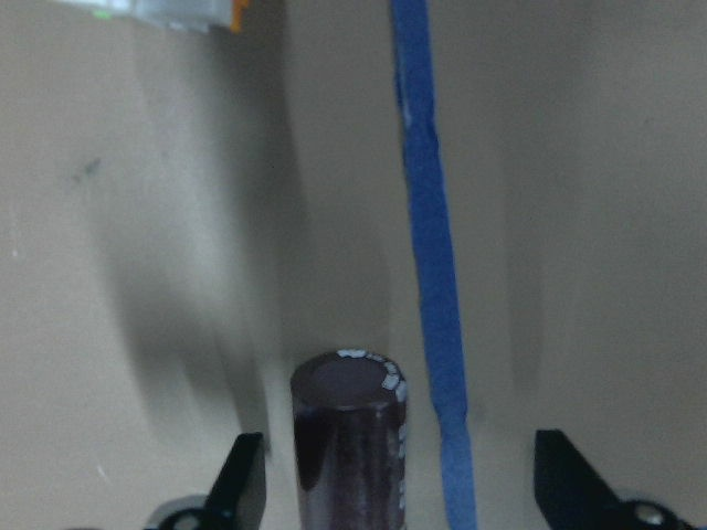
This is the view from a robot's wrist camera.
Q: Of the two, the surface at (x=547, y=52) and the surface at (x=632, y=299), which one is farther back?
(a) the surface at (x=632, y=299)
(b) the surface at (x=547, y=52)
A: (a)
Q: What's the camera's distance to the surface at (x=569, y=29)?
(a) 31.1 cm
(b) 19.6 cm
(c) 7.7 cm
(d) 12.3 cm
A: (d)
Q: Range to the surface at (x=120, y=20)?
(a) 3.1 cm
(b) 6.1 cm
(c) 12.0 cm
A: (c)
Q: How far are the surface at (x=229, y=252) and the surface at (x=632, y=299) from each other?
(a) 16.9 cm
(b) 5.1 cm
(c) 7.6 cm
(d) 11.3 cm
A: (d)
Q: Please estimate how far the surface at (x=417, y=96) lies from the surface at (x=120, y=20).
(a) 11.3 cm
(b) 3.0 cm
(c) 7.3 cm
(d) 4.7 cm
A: (c)
